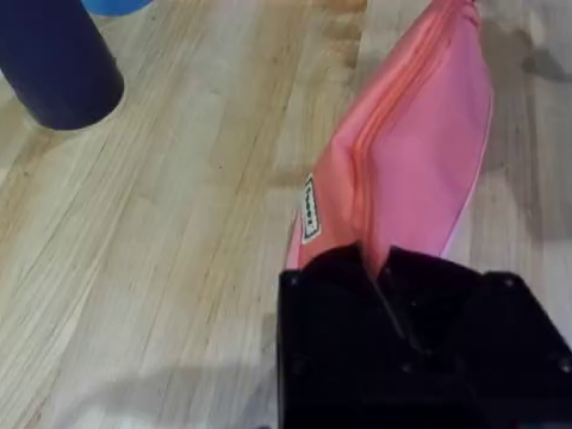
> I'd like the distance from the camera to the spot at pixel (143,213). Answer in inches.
It's roughly 11.4 inches from the lens.
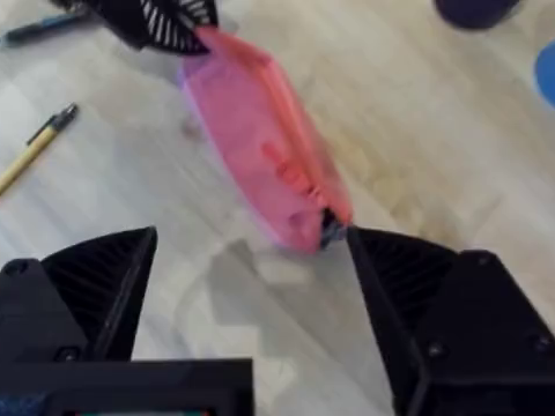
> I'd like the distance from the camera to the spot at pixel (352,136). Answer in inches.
It's roughly 16.5 inches from the lens.
